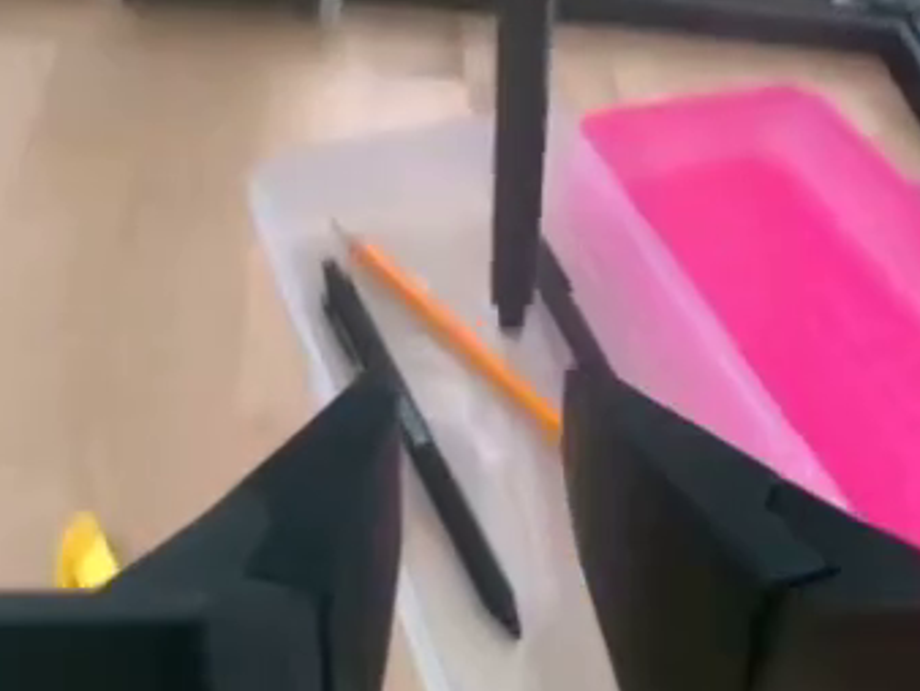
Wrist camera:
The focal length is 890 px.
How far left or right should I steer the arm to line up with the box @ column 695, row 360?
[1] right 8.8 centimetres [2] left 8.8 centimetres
[1] right 8.8 centimetres

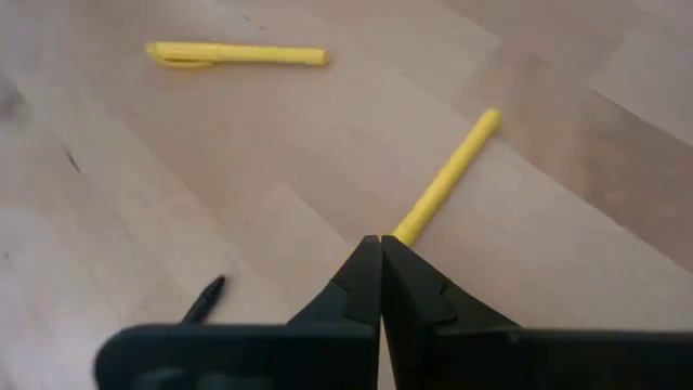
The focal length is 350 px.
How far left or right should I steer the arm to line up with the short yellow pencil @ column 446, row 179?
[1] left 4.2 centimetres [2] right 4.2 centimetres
[2] right 4.2 centimetres

